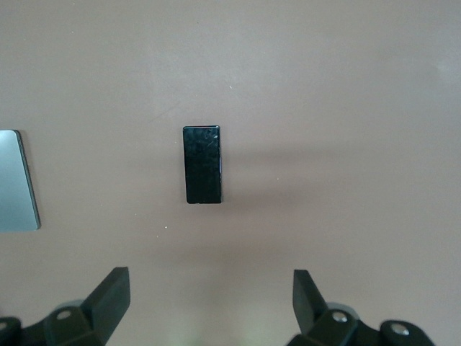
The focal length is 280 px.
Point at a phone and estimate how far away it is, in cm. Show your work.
Pixel: (202, 148)
Opposite edges: (200, 126), (204, 202)
Size in the image = √((204 − 200)² + (202 − 126)²) = 76 px
Physical size ≈ 15.4 cm
Depth = focal length × physical size / size in the image = 280 × 15.4 / 76 = 56.7 cm
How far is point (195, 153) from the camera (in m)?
0.550
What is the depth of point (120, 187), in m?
0.574
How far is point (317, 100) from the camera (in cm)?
53.3
